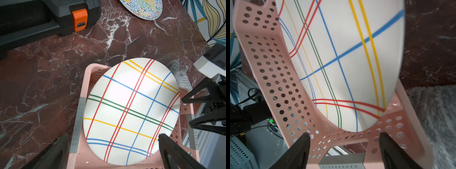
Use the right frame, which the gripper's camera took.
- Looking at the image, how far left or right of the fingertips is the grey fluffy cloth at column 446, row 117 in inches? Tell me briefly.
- Close to 3.8 inches to the right.
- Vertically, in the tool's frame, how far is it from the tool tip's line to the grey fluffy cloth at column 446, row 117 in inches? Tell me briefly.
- 0.8 inches up in the wrist view.
